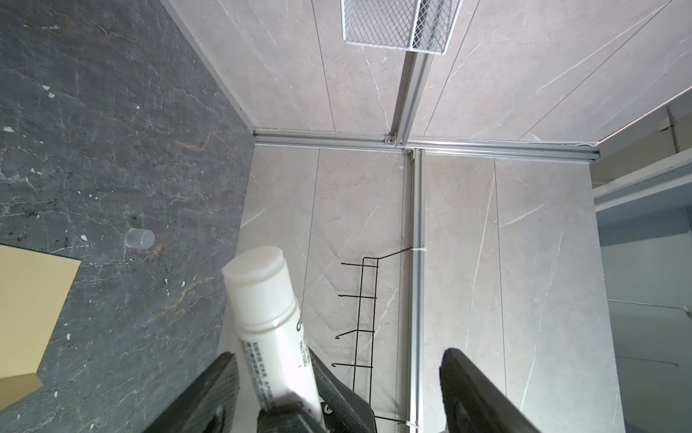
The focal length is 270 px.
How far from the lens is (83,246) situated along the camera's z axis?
0.31m

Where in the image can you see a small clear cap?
[140,237]

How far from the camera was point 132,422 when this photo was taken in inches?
15.94

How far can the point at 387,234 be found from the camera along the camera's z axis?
74.7 cm

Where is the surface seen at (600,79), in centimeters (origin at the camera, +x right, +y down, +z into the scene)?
(49.0, -24.7, 52.8)

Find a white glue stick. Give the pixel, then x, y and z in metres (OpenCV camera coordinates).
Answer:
(272, 319), at (-0.027, 0.035, 0.099)

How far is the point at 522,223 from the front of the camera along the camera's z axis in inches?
28.88

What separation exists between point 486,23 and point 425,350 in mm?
644

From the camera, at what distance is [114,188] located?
13.64 inches

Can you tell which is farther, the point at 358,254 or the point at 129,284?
the point at 358,254

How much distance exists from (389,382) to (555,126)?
0.71 meters

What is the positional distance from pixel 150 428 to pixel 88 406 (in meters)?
0.42

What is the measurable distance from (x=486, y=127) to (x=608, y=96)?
229mm

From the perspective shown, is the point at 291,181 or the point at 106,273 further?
the point at 291,181

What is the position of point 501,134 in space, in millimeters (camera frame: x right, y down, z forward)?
(415, -205, 733)

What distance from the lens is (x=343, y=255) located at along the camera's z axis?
74.2 centimetres

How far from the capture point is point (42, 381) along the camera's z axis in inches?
11.14

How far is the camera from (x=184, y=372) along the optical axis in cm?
52.0

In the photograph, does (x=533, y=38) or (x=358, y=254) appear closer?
(x=533, y=38)
